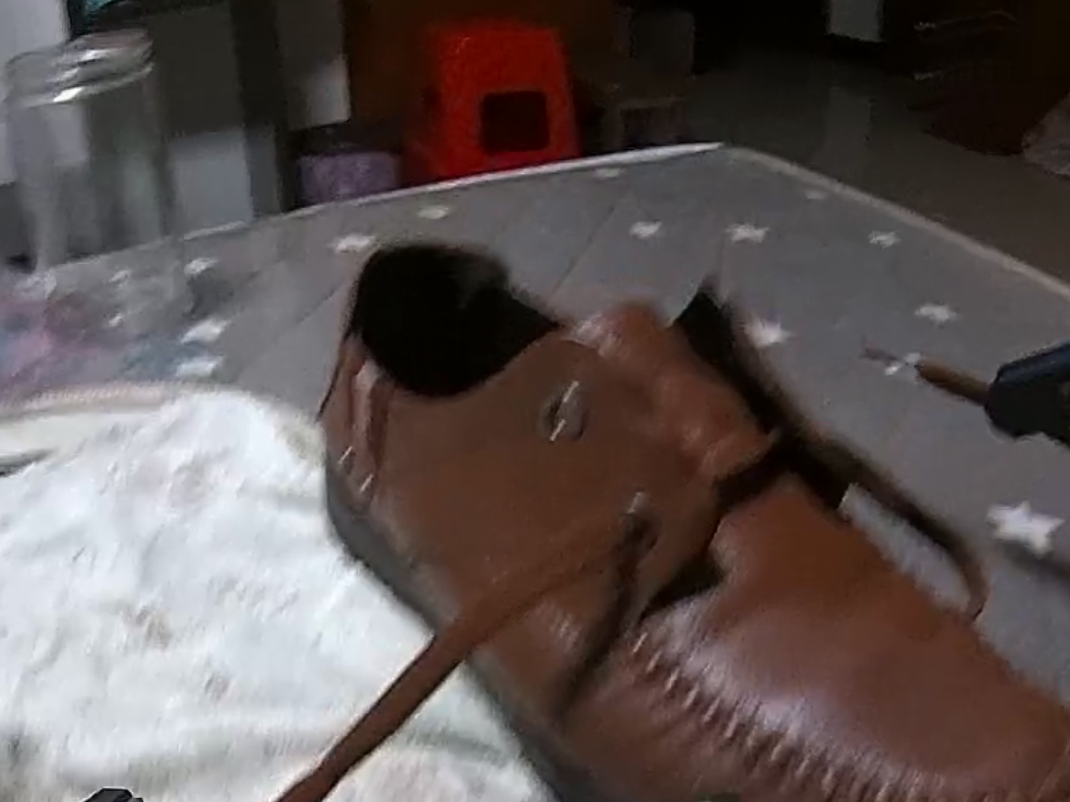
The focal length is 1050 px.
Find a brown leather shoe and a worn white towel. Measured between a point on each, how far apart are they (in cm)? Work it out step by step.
Brown leather shoe: at (718, 632), depth ~ 21.8 cm
Worn white towel: at (148, 614), depth ~ 31.5 cm
Offset across the image ~ 14.7 cm
Depth offset = 31.5 - 21.8 = 9.7 cm
Distance = sqrt(offset across the image**2 + depth offset**2) = sqrt(14.7**2 + 9.7**2) = 17.6 cm
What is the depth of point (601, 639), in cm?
22.7
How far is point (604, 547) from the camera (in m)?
0.224
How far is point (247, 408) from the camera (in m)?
0.415
